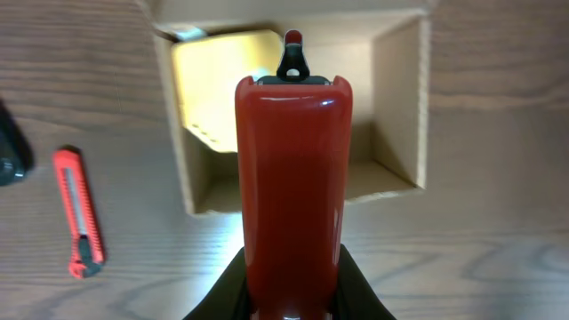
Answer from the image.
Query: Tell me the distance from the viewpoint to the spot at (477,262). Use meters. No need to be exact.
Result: Close to 0.37 meters.
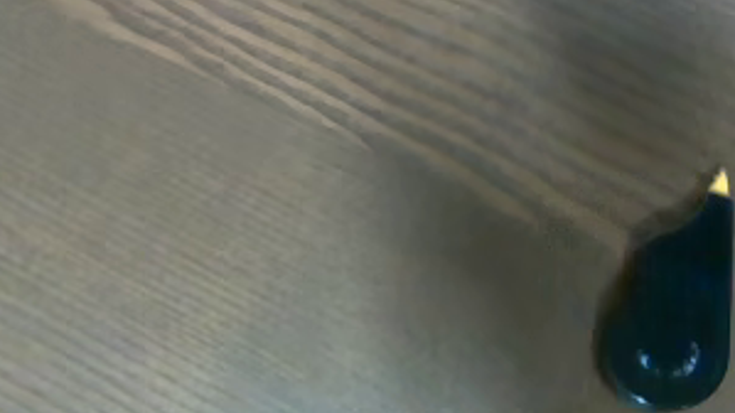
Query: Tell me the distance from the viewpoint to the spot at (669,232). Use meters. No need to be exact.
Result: Close to 0.30 meters.
